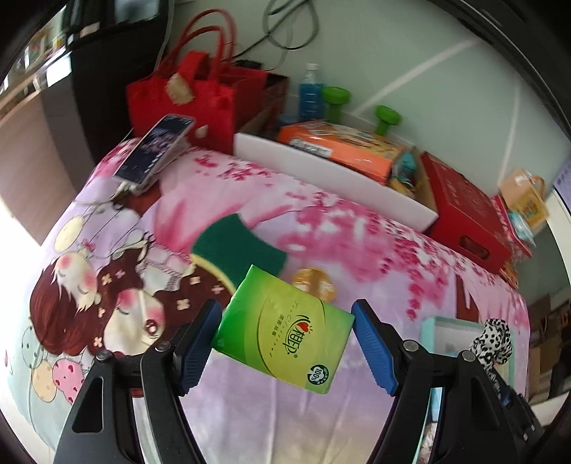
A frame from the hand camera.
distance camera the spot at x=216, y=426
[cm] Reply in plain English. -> Relative to the camera, the spot at x=216, y=426 sits at a depth of 15.4 cm.
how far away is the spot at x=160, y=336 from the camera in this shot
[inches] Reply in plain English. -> Seen from the camera, the spot at x=160, y=336 lies at a depth of 7.6 in.
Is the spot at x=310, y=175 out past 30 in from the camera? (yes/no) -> no
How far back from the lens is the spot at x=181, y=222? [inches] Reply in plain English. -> The z-distance from the camera to the spot at x=181, y=222 is 10.7 in.
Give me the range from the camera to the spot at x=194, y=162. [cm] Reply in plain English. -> The spot at x=194, y=162 sits 33.9 cm from the camera.
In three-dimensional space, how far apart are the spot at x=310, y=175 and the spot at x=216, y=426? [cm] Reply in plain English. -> The distance from the spot at x=310, y=175 to the spot at x=216, y=426 is 39.0 cm.
